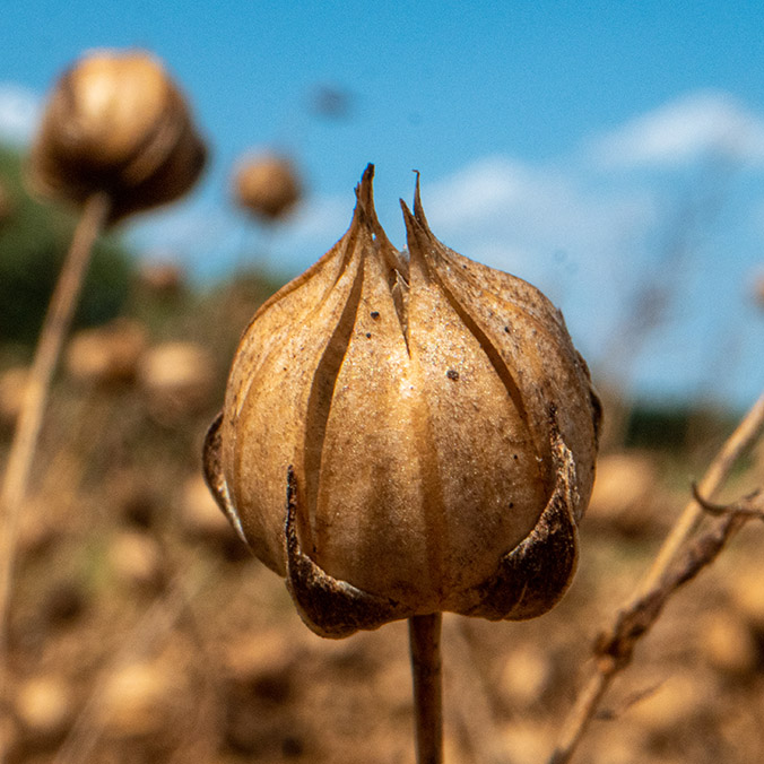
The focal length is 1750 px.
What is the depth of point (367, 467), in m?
0.04
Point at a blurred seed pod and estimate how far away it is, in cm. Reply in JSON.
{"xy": [116, 135], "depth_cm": 6.8}
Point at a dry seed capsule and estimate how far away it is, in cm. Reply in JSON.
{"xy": [408, 436], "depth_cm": 3.8}
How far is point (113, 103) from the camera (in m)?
0.07
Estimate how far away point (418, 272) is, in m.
0.04
